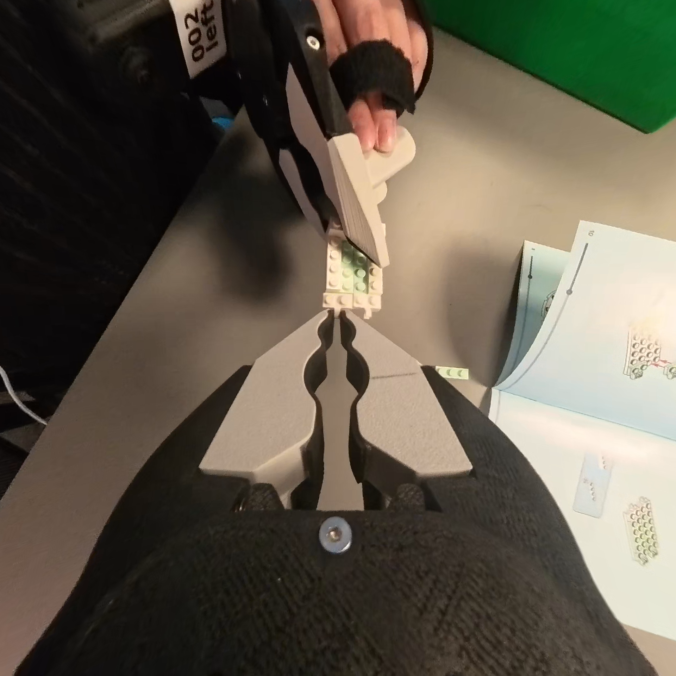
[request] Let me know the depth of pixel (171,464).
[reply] 6.6cm.
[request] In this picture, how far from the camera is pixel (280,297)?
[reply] 22.4cm.
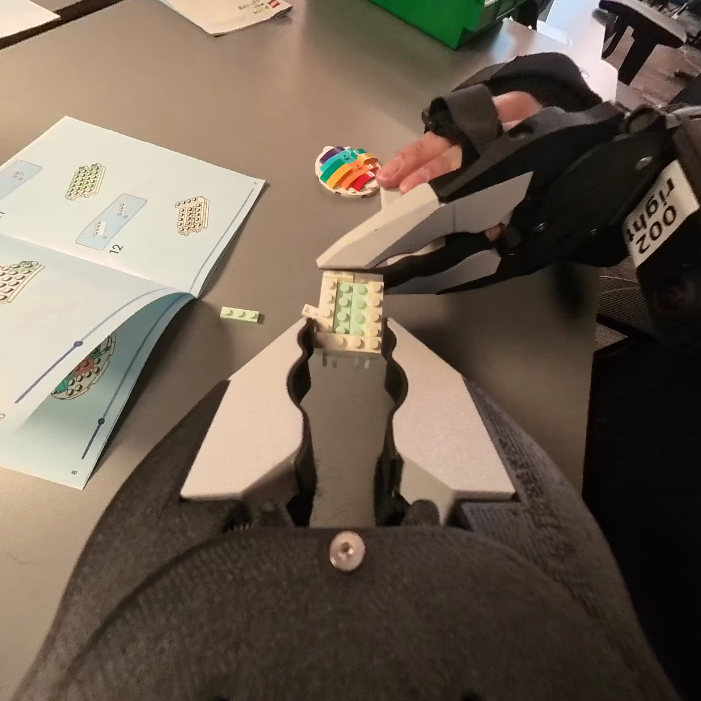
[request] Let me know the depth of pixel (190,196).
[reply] 23.3cm.
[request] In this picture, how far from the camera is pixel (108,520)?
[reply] 5.8cm.
